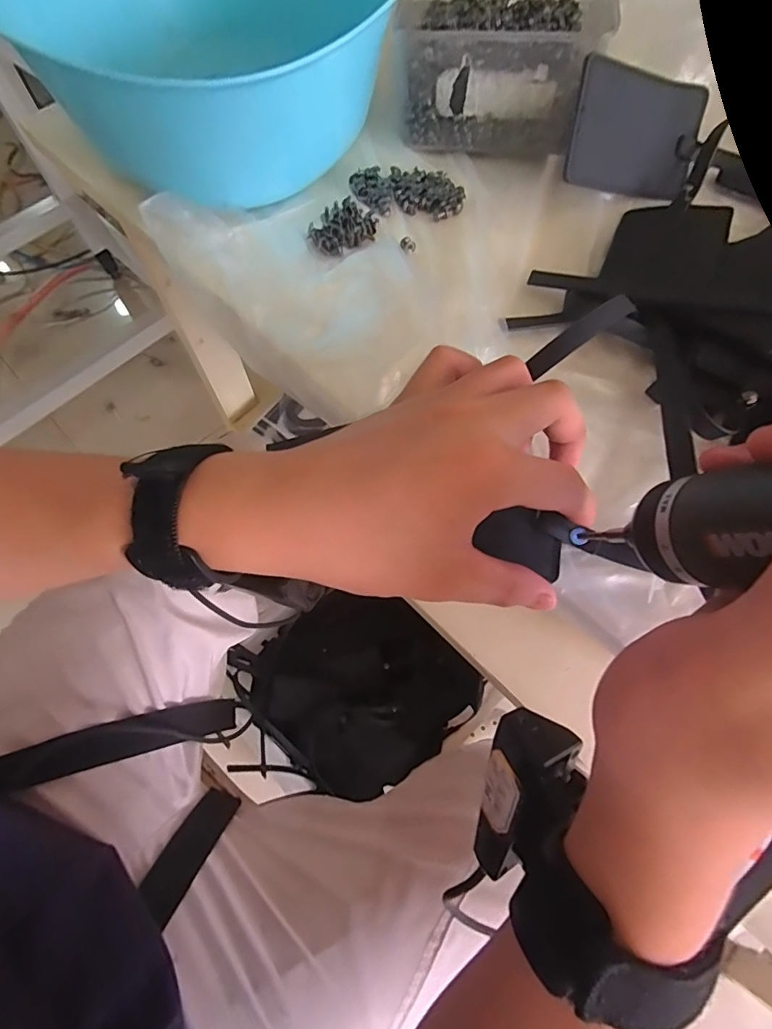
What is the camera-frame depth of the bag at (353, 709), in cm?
75.3
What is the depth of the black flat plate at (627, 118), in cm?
30.8
